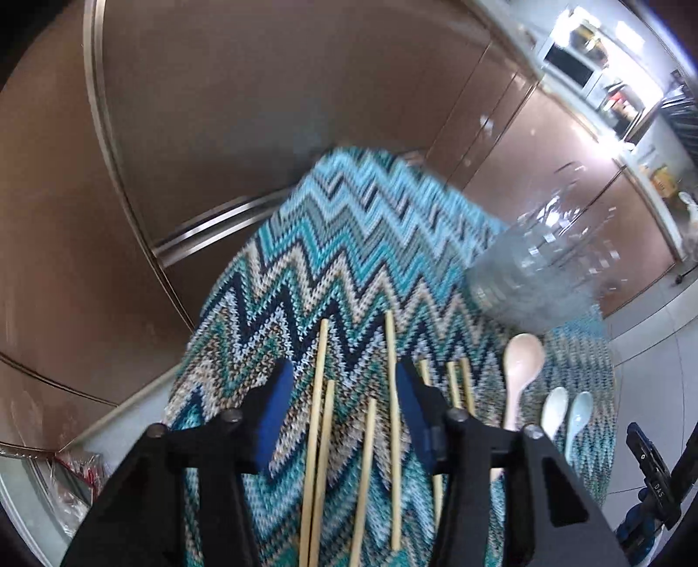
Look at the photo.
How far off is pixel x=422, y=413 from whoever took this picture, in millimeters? ~78 mm
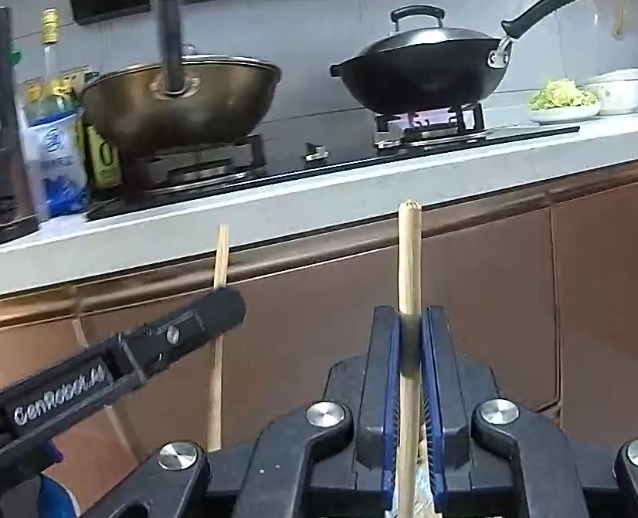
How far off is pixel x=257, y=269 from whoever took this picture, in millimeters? ~480 mm
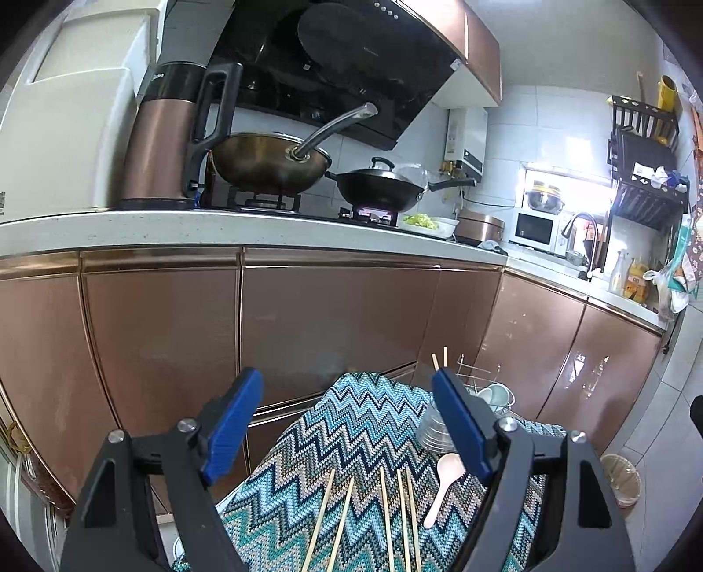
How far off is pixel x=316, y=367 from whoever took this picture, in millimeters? ~558 mm
